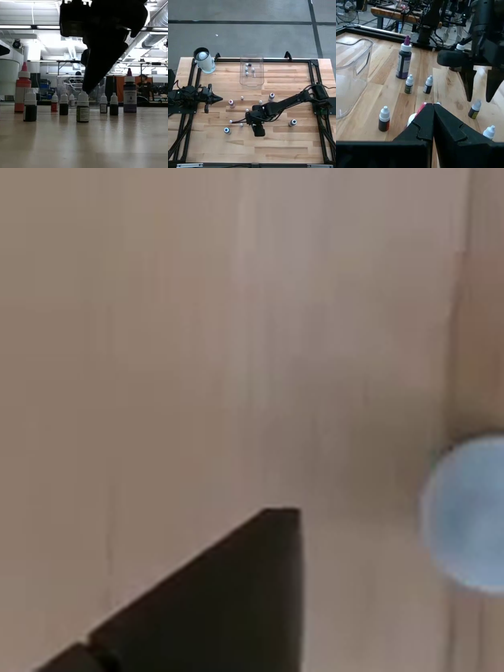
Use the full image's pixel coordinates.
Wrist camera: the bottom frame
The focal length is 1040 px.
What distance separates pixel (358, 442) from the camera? 15.2 cm
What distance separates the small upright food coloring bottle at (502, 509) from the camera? 11.0 cm
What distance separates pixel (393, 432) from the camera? 15.0 cm
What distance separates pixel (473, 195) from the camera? 14.6 cm
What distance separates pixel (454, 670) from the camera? 14.9 cm
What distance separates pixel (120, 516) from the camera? 16.1 cm
